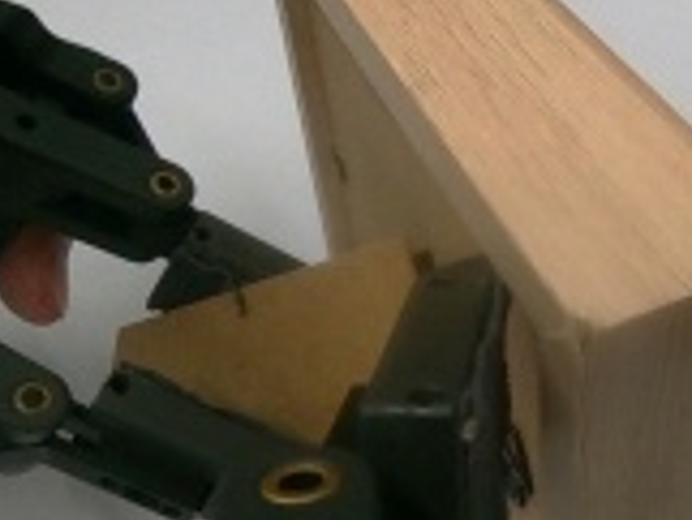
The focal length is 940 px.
For this image, determine the depth of the stand at pixel (x=268, y=345). Use inches.
6.8 inches
Work out which of point (x=543, y=105) and point (x=315, y=333) is closer to the camera.
point (x=543, y=105)
Please report the distance between the lens and point (x=6, y=148). Use inches.
6.6 inches
Camera distance of point (x=367, y=315) (inches)?
6.6 inches
